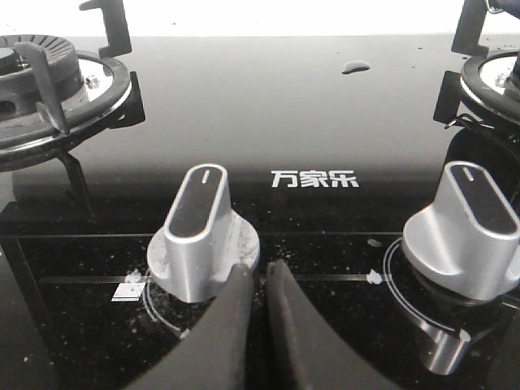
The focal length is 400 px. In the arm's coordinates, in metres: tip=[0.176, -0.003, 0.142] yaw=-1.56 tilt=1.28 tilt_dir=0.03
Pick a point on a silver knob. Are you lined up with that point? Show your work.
Silver knob: pixel (199, 232)
Where the gripper would land if lowered vertically: (259, 292)
Offset right in the picture ≈ -0.019 m
Offset up in the picture ≈ 0.016 m
Picture right, in the arm's axes = (cos(yaw), sin(yaw)) = (cos(-1.56), sin(-1.56)) = (0.011, -1.000)
Picture up, in the arm's axes = (-sin(yaw), cos(yaw)) = (1.000, 0.011)
Move = offset right · picture right + offset up · picture up = -0.019 · (0.011, -1.000) + 0.016 · (1.000, 0.011) = (0.016, 0.019) m
Goal = tip + move = (0.176, -0.003) + (0.016, 0.019) = (0.192, 0.016) m
Length of the move = √(0.016² + 0.019²) = 0.025 m
Lined up (within 0.02 m)? 0.025 ≥ 0.02, so no
